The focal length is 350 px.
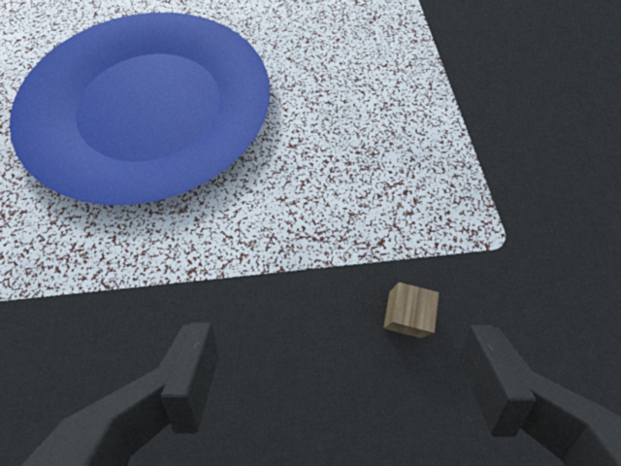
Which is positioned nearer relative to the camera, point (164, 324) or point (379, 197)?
point (164, 324)

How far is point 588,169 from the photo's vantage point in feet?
1.060

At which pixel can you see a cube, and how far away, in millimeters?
[411,311], 238 millimeters

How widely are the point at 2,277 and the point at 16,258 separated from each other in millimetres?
16

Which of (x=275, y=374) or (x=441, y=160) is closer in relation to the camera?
(x=275, y=374)

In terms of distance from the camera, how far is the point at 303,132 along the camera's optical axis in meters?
0.334

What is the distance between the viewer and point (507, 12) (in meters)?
0.413

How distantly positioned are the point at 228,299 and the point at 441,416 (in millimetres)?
173

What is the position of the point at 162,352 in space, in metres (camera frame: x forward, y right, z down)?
(0.251, -0.107, 0.087)

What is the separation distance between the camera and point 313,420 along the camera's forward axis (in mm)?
235

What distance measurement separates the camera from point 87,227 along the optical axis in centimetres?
28.9

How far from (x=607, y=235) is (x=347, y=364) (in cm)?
25.0

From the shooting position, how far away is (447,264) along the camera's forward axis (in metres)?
0.282

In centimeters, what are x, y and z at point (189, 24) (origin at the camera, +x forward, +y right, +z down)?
(37.3, -13.0, -22.4)

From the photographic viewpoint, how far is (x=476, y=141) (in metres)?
0.334

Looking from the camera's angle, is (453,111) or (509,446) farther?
(453,111)

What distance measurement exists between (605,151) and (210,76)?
15.58 inches

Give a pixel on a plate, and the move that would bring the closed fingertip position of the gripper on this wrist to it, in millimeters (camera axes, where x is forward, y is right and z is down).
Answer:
(140,108), offset (214, -176, -160)

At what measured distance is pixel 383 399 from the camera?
0.241m
